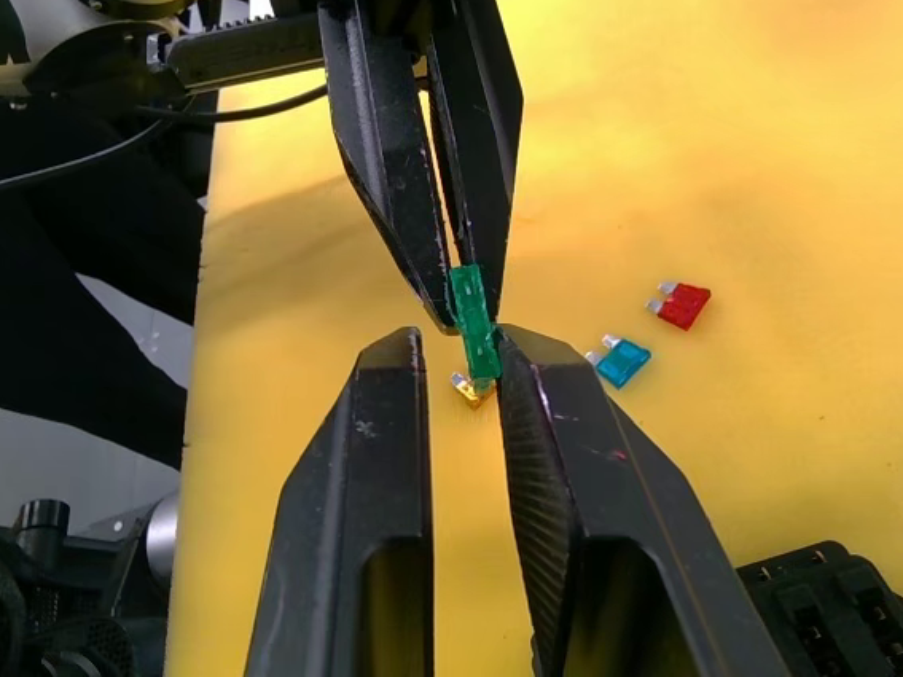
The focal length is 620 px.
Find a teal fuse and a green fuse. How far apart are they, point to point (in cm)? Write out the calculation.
Teal fuse: pixel (626, 357), depth: about 23.1 cm
Green fuse: pixel (467, 279), depth: about 9.5 cm
Gap in the image plane: about 7.8 cm
Depth gap = 23.1 - 9.5 = 13.6 cm
Distance = sqrt(gap in the image plane^2 + depth gap^2) = sqrt(7.8^2 + 13.6^2) = 15.7 cm
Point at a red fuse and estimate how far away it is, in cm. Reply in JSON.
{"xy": [685, 301], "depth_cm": 23.3}
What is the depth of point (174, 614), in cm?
24.2
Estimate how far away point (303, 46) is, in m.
0.140
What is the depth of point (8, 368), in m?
0.679
